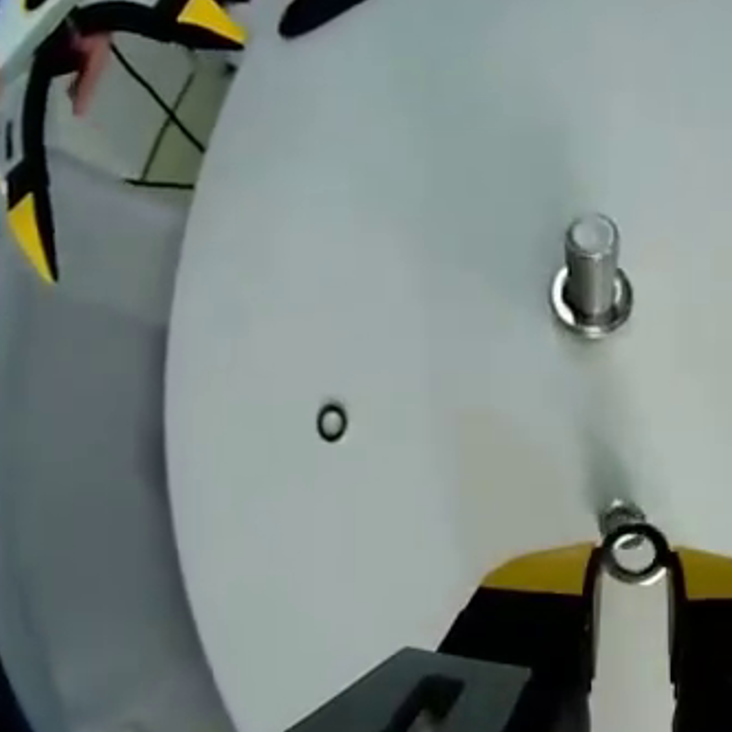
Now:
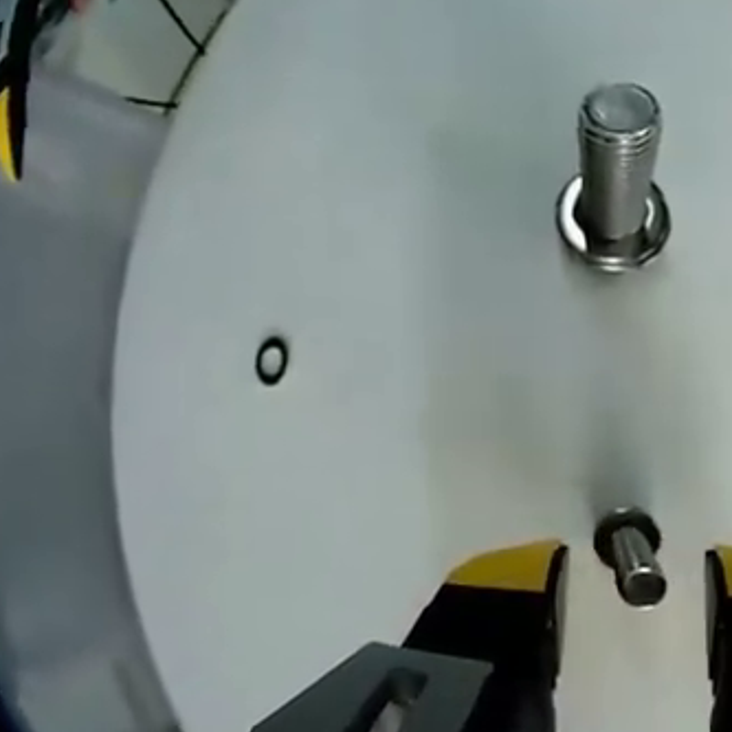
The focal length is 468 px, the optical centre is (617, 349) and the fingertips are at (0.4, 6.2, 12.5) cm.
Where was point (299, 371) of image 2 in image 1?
[353, 429]
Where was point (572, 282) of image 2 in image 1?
[565, 347]
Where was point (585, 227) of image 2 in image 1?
[571, 305]
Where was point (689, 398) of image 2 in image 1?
[661, 429]
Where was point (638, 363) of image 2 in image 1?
[620, 406]
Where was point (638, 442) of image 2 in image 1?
[627, 467]
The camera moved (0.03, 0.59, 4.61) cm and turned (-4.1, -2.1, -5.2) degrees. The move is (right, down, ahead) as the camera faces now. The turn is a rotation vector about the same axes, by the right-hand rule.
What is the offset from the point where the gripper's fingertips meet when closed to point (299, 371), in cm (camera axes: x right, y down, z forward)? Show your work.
Match in image 1: (353, 429)
Lens distortion: too large to triangulate
Depth ≈ 14.5 cm
Right of the camera ≈ -11.9 cm
Down from the camera ≈ 0.8 cm
From the fingertips = (right, down, depth) − fingertips = (-11.9, 0.8, 14.5) − (0.4, 6.2, 12.5) = (-12.3, -5.4, 2.0) cm
Is that point where the fingertips would close? no
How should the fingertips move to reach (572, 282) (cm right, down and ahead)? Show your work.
Match in image 1: (565, 347)
Lens distortion: small
With the camera's turn undone = (565, 347) rotated by (4.1, 2.1, 5.2) degrees = (584, 310)
Shift in y = 310 − 282 = 28 px
Pixels from centre = 310 − 349 = -39 px
Depth = (focal length × move down − pixels from centre × move ahead) / shift = (468 × 0.59 − (-39) × 4.61) / 28 = (276.12 − (-179.79)) / 28 = 455.91 / 28 = 16.3 cm
Right of the camera = (x − centre x) × depth / focal length = (572 − 617) × 16.3 / 468 = -1.6 cm
Down from the camera = (y − centre y) × depth / focal length = (282 − 349) × 16.3 / 468 = -2.3 cm
From the fingertips = (right, down, depth) − fingertips = (-1.6, -2.3, 16.3) − (0.4, 6.2, 12.5) = (-2.0, -8.5, 3.8) cm
Is that point where the fingertips would close? no
